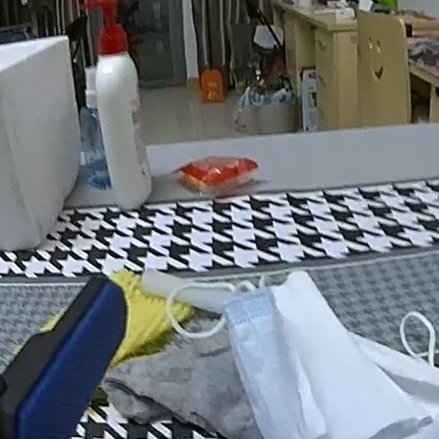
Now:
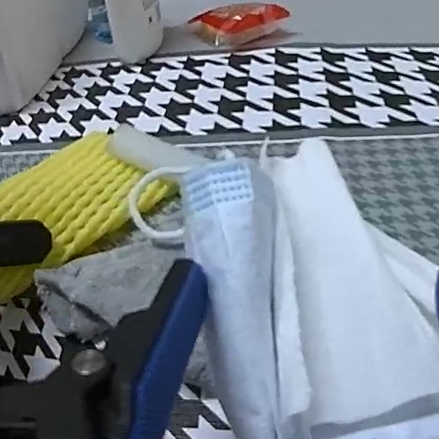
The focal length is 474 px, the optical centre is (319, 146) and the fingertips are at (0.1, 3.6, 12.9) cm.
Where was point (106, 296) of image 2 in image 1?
[163, 389]
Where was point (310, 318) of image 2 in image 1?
[316, 383]
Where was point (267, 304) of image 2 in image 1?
[291, 377]
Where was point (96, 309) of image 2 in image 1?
[158, 398]
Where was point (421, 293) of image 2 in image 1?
[388, 365]
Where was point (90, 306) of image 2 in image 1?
[153, 396]
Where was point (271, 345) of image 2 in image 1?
[298, 400]
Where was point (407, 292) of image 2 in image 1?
[375, 364]
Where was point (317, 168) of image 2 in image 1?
[303, 290]
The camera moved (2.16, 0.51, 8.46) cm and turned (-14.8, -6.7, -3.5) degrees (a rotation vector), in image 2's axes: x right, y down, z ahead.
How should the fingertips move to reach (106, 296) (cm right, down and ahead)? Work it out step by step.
In image 1: (163, 389)
Lens distortion: significant, but it mostly cancels in the depth
Without the rotation = (163, 389) rotated by (14.8, 6.7, 3.5) degrees = (224, 238)
Parallax in x = 224 − 106 = 118 px
Pixels from centre = 224 − 319 = -95 px
Depth = (focal length × move right − pixels from centre × move ahead) ÷ parallax = (474 × 2.16 − (-95) × 8.46) ÷ 118 = (1023.84 − (-803.7)) ÷ 118 = 1827.54 ÷ 118 = 15.5 cm
Right of the camera ≈ -7.9 cm
Down from the camera ≈ 5.5 cm
Offset = (right, down, depth) − fingertips = (-7.9, 5.5, 15.5) − (0.1, 3.6, 12.9) = (-8.0, 1.9, 2.6) cm
Between the fingers? no
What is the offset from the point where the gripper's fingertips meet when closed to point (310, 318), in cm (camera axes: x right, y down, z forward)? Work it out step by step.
In image 1: (316, 383)
Lens distortion: too large to triangulate
Depth ≈ 12.5 cm
Right of the camera ≈ -0.2 cm
Down from the camera ≈ 4.8 cm
Offset = (right, down, depth) − fingertips = (-0.2, 4.8, 12.5) − (0.1, 3.6, 12.9) = (-0.3, 1.2, -0.4) cm
Between the fingers? yes
